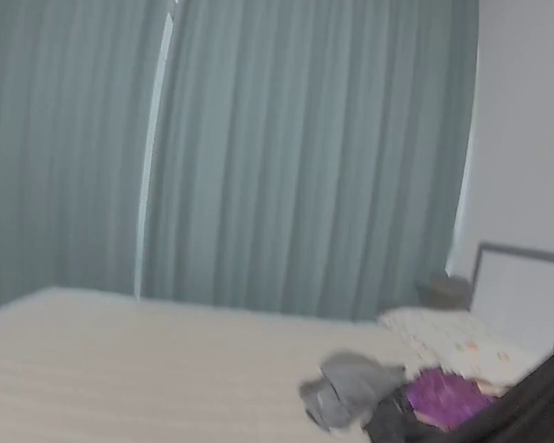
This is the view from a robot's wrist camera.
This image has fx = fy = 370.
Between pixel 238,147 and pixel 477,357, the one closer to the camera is pixel 477,357.
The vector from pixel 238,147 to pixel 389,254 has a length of 0.98 metres.
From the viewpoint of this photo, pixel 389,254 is 1.99 metres away.
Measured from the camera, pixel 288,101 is 1.92 metres away.
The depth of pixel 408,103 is 1.97 metres.
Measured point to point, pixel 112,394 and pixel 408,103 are 1.95 metres apart.
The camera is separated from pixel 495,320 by 1.42 metres.
